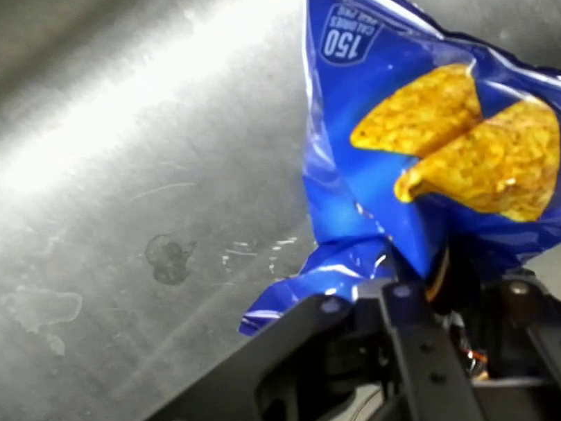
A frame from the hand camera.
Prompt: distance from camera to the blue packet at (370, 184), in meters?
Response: Roughly 0.130 m from the viewpoint.

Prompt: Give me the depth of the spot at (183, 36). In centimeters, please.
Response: The spot at (183, 36) sits about 19.3 cm away.

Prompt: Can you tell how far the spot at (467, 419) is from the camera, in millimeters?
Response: Roughly 74 mm from the viewpoint.

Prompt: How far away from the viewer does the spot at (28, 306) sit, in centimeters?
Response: The depth is 24.7 cm.

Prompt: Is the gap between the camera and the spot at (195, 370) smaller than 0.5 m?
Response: Yes

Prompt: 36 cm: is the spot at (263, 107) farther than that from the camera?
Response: No

